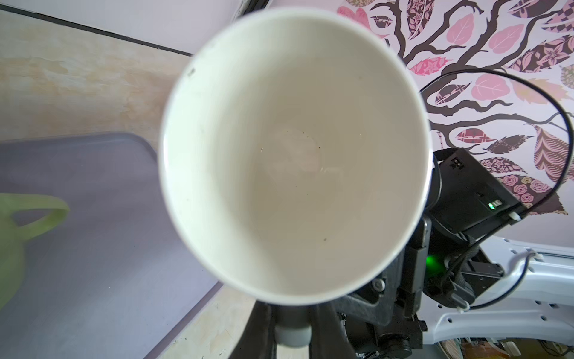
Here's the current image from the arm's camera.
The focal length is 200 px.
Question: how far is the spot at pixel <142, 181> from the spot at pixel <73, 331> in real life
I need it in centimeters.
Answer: 17.0

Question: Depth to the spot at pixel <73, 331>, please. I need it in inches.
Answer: 7.3

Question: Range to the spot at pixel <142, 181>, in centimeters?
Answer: 29.8

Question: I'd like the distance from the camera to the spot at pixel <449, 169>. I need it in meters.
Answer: 0.189

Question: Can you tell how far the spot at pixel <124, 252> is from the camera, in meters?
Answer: 0.240

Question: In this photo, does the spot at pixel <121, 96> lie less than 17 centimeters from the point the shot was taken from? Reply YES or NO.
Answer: NO.

